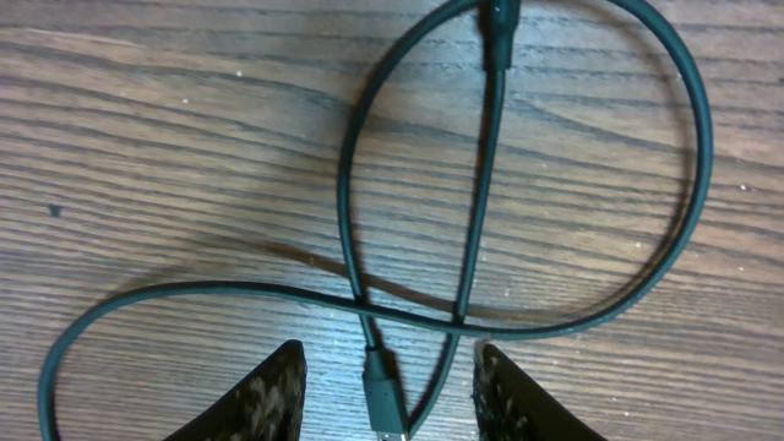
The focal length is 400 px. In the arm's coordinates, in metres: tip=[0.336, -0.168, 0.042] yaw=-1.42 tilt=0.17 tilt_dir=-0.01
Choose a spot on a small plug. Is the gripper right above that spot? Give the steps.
Small plug: at (387, 414)
Where the gripper would land: (387, 276)
Offset right in the image ≈ 0.000 m
Offset up in the image ≈ -0.055 m
Image right, in the arm's axes = (cos(yaw), sin(yaw)) = (cos(-1.42), sin(-1.42)) = (0.150, -0.989)
Image up, in the arm's axes = (-sin(yaw), cos(yaw)) = (0.989, 0.150)
Move = offset right × image right + offset up × image up = 0.000 × (0.150, -0.989) + (-0.055) × (0.989, 0.150) = (-0.054, -0.008) m
Goal = tip + move = (0.336, -0.168) + (-0.054, -0.008) = (0.282, -0.176) m
Distance to move = √((-0.054)² + (-0.008)²) = 0.055 m
Lined up (within 0.02 m)? 0.055 ≥ 0.02, so no
